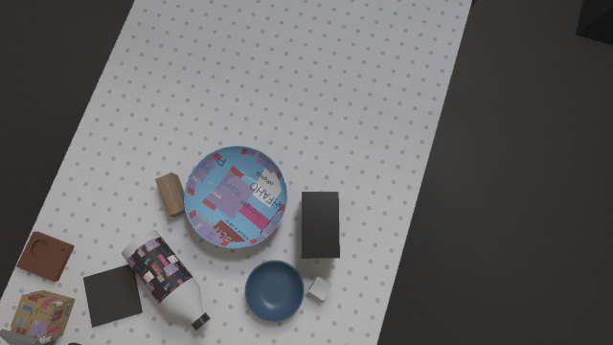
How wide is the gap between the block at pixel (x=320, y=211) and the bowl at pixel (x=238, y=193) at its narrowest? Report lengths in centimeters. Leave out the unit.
2.5
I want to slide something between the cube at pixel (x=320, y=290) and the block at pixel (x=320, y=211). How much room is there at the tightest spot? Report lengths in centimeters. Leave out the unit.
3.4
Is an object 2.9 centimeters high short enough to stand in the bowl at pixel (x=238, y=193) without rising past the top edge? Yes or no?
Yes.
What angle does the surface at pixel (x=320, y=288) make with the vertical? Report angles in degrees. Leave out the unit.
90
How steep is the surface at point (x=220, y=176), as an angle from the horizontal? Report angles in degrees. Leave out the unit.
34
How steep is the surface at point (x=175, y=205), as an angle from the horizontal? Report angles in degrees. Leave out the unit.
0
